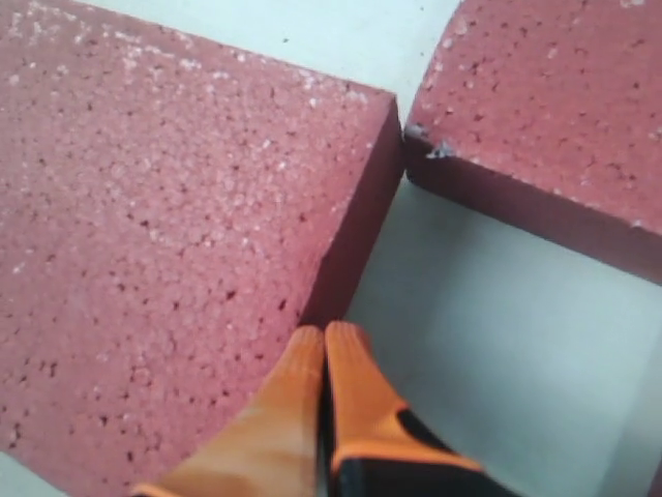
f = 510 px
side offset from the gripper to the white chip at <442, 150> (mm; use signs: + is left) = -32
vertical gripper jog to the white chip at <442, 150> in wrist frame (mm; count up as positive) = +42
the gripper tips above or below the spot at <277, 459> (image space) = above
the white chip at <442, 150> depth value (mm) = 142
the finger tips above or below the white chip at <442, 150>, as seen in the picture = below
